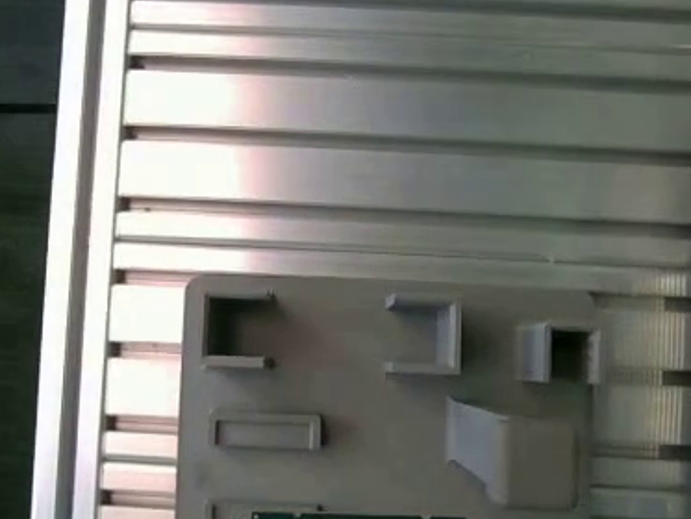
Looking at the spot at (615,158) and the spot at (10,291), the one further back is the spot at (10,291).
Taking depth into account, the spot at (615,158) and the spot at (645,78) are 1.8 in apart.
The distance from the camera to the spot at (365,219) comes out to 16.0 in.
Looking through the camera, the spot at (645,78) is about 16.5 in away.
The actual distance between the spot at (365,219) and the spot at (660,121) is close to 6.7 in.
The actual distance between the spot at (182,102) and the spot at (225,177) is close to 1.9 in.
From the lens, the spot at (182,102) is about 16.2 in away.
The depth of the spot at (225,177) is 16.0 in.
